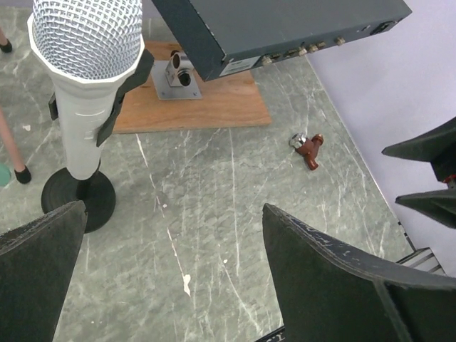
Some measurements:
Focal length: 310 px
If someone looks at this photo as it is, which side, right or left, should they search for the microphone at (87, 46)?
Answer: left
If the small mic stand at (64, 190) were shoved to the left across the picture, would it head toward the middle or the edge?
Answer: the edge
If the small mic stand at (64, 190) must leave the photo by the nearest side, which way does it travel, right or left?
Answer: left
